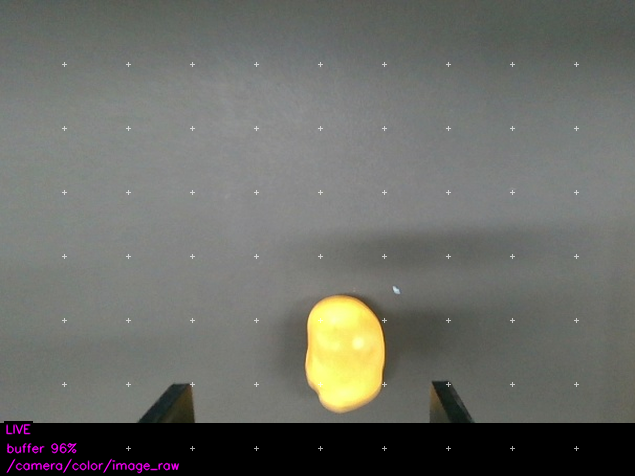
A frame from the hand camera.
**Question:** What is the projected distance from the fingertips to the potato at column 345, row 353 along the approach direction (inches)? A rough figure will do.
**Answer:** 5 inches.

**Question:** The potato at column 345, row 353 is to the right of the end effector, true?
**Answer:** Yes.

